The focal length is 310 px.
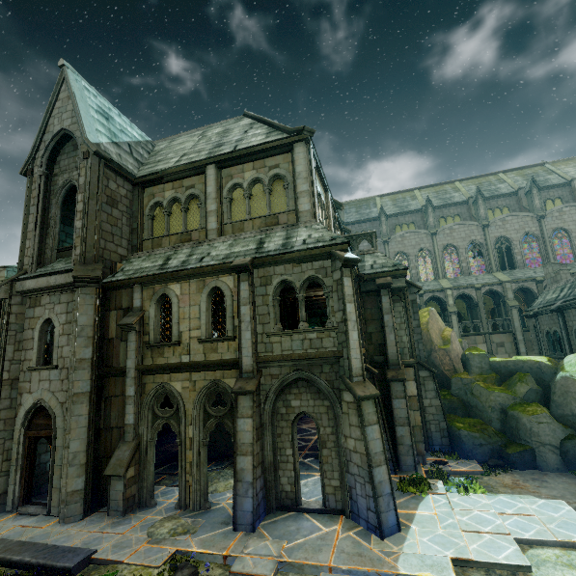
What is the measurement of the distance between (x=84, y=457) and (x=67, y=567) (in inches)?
144

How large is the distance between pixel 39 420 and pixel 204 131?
1721 cm

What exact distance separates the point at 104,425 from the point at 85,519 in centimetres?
300

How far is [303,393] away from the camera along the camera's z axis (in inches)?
407

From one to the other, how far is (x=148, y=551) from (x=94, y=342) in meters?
7.20

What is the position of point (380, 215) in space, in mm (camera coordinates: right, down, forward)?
(12839, -9957, 42399)

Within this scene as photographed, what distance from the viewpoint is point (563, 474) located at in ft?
36.6

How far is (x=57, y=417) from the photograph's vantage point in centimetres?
1172

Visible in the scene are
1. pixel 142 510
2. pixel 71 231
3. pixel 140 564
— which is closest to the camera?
pixel 140 564

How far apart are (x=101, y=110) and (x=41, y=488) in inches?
698

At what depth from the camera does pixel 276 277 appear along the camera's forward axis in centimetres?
1108

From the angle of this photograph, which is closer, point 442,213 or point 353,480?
point 353,480

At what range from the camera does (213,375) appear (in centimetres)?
1112

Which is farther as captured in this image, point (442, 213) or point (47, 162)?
point (442, 213)

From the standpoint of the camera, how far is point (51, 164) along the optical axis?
15.0 meters

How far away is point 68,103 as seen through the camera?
48.5 ft

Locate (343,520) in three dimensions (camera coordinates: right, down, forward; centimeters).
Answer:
(167, 689, 898)

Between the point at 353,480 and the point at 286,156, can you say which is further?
the point at 286,156

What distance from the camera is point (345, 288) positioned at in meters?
10.0

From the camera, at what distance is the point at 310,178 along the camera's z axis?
12.8 metres

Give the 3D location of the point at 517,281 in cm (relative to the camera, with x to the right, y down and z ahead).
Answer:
(2552, -74, 3356)

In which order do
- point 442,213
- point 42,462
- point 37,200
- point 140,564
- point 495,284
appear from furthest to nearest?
point 442,213 > point 495,284 > point 37,200 > point 42,462 > point 140,564

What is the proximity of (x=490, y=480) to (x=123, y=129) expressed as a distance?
23.7m
